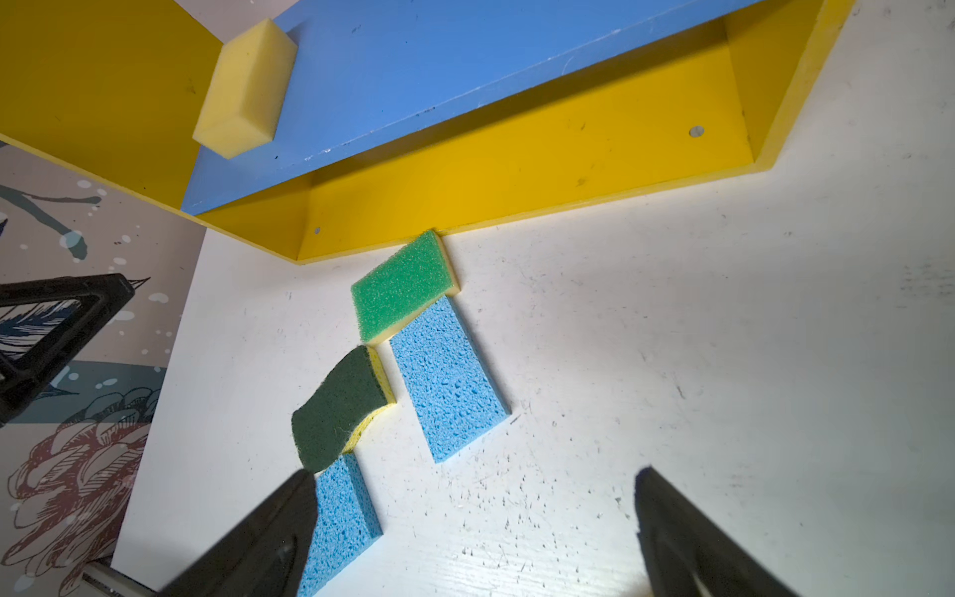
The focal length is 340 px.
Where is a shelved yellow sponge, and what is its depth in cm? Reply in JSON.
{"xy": [240, 110], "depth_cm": 26.4}
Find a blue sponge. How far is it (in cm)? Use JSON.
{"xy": [459, 407], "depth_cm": 28.4}
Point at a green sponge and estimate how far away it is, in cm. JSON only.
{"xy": [403, 287], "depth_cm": 34.1}
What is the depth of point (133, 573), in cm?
44.4
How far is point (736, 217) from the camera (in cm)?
24.2
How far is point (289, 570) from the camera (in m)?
0.081
